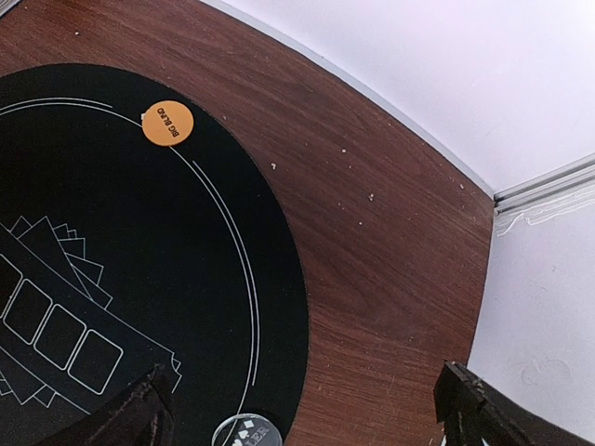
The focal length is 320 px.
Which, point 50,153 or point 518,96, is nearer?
point 50,153

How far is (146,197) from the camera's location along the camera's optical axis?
0.24 metres

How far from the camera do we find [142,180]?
0.25 meters

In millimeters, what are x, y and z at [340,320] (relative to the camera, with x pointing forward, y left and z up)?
(289, -37, -94)

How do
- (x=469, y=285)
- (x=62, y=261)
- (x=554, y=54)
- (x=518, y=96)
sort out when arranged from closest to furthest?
1. (x=62, y=261)
2. (x=554, y=54)
3. (x=518, y=96)
4. (x=469, y=285)

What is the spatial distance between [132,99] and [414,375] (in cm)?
40.9

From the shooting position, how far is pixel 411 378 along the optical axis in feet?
1.00

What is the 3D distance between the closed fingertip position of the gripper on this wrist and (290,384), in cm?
18.3

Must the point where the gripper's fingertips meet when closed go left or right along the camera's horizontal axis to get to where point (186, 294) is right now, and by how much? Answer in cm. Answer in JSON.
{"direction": "left", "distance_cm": 9.5}

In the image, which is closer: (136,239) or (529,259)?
(136,239)

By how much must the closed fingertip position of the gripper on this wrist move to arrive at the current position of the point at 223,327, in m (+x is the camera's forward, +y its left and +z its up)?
(0.152, 0.066, -0.033)

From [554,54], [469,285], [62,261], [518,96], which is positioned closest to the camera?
[62,261]

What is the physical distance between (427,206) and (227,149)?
0.25 meters

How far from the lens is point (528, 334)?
1.079 ft

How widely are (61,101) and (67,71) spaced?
0.131ft

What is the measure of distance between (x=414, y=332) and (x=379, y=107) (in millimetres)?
280

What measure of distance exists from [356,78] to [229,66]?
0.17 m

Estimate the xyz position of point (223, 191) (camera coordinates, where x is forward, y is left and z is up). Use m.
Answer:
(0.274, 0.069, 0.026)

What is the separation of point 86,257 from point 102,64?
0.654 ft

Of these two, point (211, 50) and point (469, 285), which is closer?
point (211, 50)

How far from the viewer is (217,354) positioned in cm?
23.6

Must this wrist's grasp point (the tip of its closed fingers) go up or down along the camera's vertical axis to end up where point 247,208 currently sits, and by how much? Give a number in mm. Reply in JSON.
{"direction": "up", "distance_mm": 65}

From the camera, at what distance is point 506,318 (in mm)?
374

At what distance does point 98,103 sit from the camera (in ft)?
0.80

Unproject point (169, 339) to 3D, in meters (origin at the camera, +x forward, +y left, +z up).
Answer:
(0.224, 0.105, -0.095)

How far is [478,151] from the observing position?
1.362 feet

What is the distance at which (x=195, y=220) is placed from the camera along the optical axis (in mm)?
257
